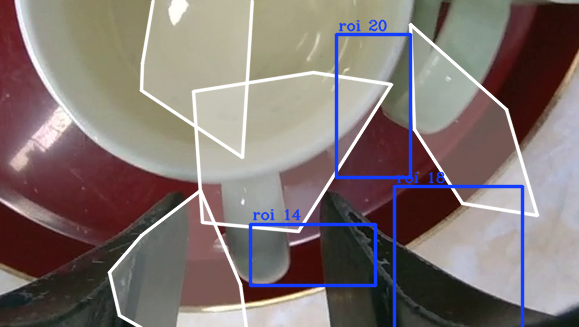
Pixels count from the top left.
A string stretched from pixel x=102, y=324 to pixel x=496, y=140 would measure 0.171 m.
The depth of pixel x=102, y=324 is 0.066 m.
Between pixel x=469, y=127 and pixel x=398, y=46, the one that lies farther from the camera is pixel x=469, y=127.
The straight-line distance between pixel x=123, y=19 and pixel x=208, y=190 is 0.086 m.
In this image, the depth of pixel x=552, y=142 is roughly 0.218 m.
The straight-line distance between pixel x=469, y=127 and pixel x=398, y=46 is 0.106 m.
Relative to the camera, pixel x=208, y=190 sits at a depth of 0.212 m.
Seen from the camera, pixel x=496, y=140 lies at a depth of 0.198 m.
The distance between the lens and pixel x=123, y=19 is 0.148 m.
